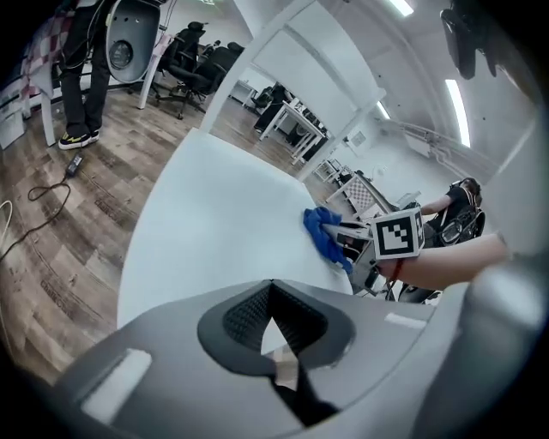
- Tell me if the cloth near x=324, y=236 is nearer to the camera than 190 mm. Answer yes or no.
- No.
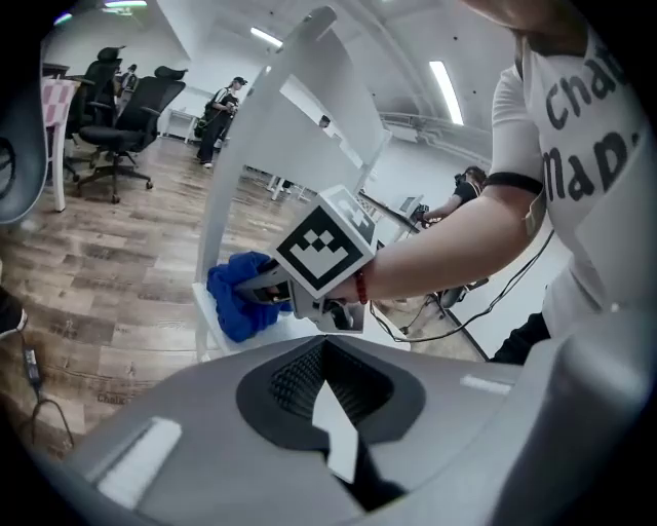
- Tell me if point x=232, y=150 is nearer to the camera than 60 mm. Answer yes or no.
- No.
